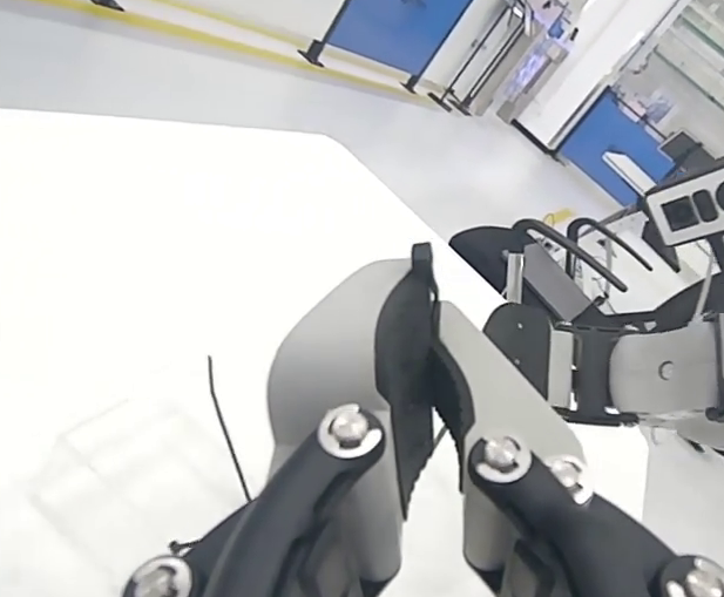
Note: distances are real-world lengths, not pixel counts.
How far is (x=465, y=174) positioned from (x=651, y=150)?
2.974 m

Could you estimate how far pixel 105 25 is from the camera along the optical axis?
2.208 m

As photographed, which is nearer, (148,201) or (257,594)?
(257,594)

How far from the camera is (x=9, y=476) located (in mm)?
250

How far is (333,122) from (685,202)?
9.279 feet

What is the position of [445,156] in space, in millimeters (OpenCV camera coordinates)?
(563, -954, 3735)

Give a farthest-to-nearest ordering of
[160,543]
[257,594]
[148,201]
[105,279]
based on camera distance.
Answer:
[148,201]
[105,279]
[160,543]
[257,594]

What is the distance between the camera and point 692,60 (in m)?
5.094

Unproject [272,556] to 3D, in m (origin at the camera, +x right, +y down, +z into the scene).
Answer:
(-0.011, 0.032, 0.070)

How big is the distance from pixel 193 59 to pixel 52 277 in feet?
7.948

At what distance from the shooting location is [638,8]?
3970 millimetres

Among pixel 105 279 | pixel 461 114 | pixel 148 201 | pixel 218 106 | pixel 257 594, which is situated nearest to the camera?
pixel 257 594

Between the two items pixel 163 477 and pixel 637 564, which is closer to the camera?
pixel 637 564

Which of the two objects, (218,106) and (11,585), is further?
(218,106)

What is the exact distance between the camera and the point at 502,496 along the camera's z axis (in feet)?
0.254

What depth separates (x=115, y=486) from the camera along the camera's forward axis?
0.894ft

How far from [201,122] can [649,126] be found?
195.71 inches

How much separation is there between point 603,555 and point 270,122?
2.564 metres

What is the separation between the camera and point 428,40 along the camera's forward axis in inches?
162.95

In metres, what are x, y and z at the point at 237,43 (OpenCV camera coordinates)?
(-0.614, -1.264, 2.845)

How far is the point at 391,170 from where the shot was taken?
9.529 ft

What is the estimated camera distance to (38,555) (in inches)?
9.19

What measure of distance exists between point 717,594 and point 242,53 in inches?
123.59
